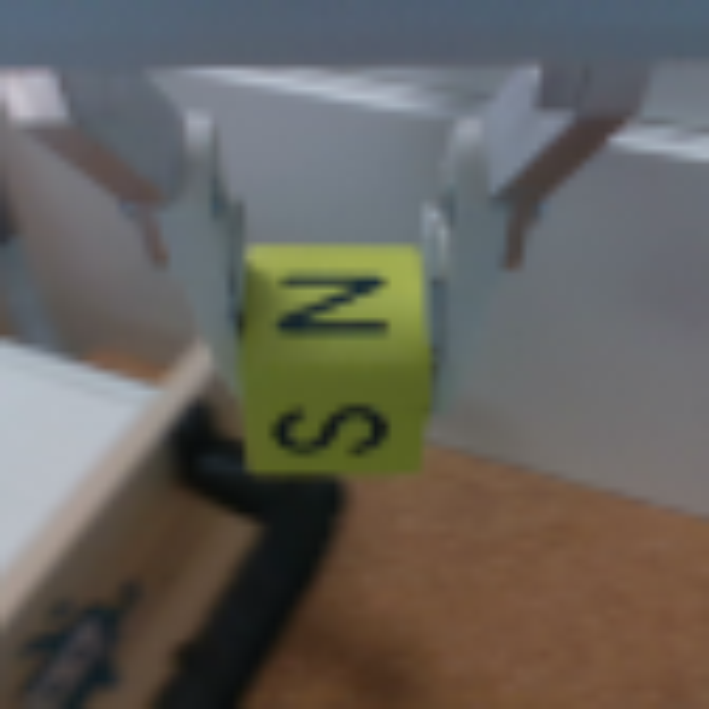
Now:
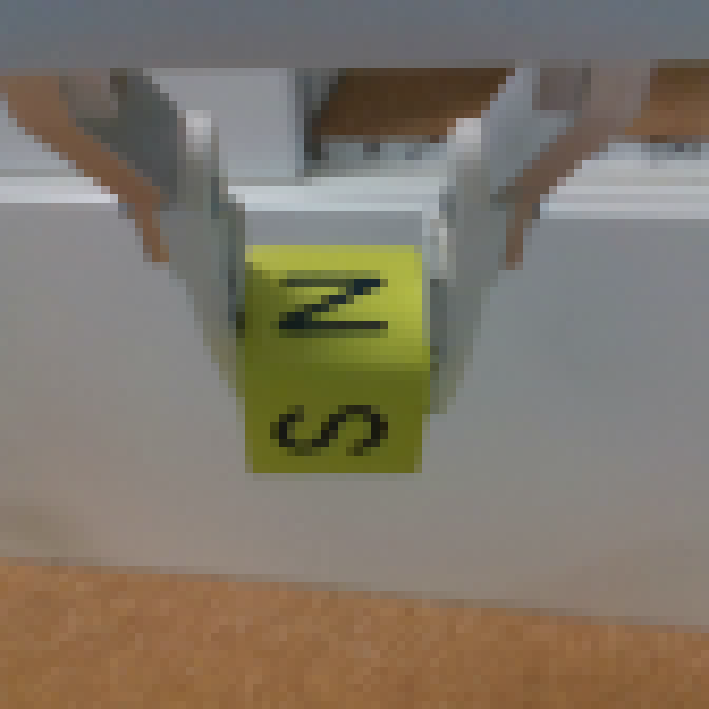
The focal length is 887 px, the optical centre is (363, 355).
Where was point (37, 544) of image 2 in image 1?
[467, 441]
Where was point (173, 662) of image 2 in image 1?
[608, 577]
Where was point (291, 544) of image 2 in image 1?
out of view
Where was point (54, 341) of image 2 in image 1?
[577, 276]
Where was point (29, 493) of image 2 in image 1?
[480, 398]
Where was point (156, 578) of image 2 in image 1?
[576, 492]
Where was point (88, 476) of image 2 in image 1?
[548, 395]
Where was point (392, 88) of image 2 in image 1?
out of view
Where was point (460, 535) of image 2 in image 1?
out of view
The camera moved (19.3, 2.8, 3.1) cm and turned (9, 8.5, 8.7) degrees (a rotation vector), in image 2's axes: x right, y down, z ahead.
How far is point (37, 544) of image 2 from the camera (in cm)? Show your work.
Same point in image 1: (467, 441)
Lens distortion: small
With the camera's turn undone = (467, 441) rotated by (-9, -8.5, -8.7) degrees = (359, 576)
Disparity in x = 359 - 37 = 322 px
Pixels from centre = 359 - 363 = -4 px
Depth = (focal length × move right - pixels from centre × move ahead) / disparity = (887 × 19.3 - (-4) × 3.1) / 322 = (17119.1 - (-12.4)) / 322 = 17131.5 / 322 = 53.2 cm
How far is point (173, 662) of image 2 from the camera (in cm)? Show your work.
Same point in image 1: (608, 577)
Lens distortion: small
With the camera's turn undone = (608, 577) rotated by (-9, -8.5, -8.7) degrees = (521, 691)
Disparity in x = 521 - 173 = 348 px
Pixels from centre = 521 - 363 = 158 px
Depth = (focal length × move right - pixels from centre × move ahead) / disparity = (887 × 19.3 - 158 × 3.1) / 348 = (17119.1 - 489.8) / 348 = 16629.3 / 348 = 47.8 cm
